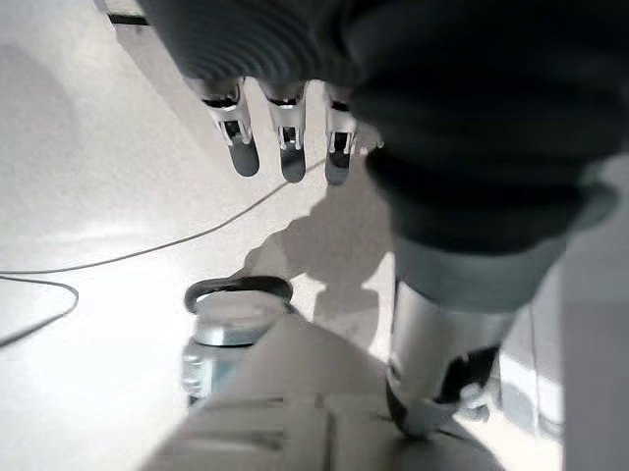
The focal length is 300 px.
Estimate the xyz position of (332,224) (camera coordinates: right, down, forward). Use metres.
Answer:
(0.047, -0.069, 0.595)

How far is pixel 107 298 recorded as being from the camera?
50.1 centimetres

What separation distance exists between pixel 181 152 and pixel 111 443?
0.50m

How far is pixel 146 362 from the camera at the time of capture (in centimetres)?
51.6

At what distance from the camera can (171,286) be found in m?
0.52

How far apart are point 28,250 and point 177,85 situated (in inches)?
13.92

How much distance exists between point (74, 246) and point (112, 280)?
0.08m

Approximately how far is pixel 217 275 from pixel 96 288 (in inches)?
7.46

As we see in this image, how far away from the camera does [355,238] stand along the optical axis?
0.60 metres

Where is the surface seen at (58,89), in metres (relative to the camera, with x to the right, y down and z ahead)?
(-0.379, -0.256, 0.458)

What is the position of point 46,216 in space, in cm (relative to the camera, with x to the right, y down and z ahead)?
(-41.0, -6.6, 47.3)

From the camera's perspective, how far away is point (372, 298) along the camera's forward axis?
0.62 meters

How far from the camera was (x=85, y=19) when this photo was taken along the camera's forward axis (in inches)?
18.08

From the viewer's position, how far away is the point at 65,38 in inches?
17.92

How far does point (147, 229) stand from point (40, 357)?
0.26m

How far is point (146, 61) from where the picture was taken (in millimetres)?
481

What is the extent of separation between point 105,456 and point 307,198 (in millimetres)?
567

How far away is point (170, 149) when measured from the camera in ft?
1.64
